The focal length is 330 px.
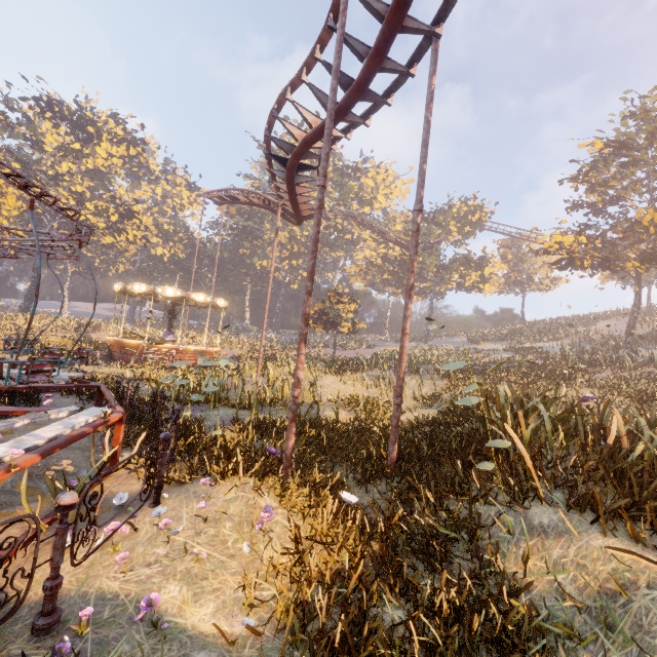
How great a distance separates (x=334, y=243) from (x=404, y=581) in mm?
59755

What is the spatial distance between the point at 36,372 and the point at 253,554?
4011 mm

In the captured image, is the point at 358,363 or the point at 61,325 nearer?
the point at 358,363

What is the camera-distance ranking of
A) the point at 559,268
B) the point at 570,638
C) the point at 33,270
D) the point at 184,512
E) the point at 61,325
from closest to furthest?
the point at 570,638 → the point at 184,512 → the point at 559,268 → the point at 61,325 → the point at 33,270

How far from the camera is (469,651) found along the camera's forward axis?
303cm

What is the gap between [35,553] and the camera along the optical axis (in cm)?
267

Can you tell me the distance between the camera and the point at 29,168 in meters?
33.9

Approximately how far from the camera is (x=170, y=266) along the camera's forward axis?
7019 cm

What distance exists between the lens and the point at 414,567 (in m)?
3.80

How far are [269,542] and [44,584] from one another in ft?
6.77

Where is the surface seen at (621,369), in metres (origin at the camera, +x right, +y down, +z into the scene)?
(18.02, 2.49, 20.20)

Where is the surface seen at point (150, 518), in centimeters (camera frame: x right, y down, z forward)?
(-243, 260, 449)

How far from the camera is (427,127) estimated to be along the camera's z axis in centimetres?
692

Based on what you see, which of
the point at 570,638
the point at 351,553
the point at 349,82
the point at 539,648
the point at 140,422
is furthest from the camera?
the point at 140,422

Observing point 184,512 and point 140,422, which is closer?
point 184,512

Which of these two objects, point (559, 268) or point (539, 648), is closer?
point (539, 648)

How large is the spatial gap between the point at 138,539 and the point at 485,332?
183 ft

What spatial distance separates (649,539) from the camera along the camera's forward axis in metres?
3.34

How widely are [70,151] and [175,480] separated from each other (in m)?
49.7

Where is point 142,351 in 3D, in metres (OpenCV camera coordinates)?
(-12.19, 1.51, 21.50)

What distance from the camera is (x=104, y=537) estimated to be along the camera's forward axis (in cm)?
424

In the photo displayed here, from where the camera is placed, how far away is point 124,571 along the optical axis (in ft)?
11.9

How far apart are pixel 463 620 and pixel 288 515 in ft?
8.04
